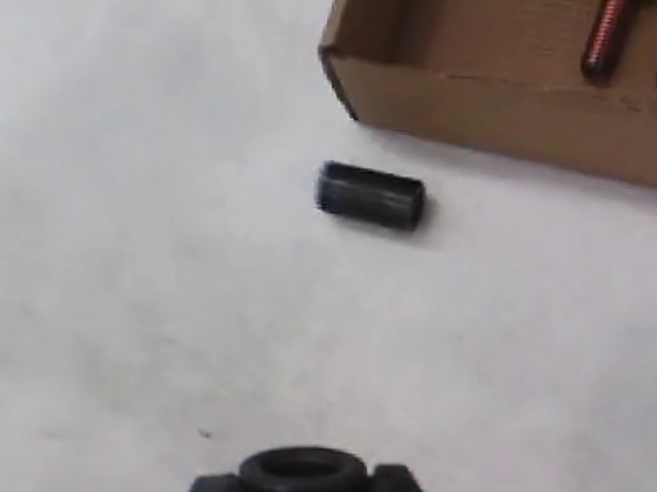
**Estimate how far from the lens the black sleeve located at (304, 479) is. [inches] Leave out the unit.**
4.0

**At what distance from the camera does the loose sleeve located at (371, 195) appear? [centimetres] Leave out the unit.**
27.9

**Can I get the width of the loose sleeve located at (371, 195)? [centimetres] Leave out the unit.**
1.8

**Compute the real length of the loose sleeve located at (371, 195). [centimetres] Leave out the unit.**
3.8

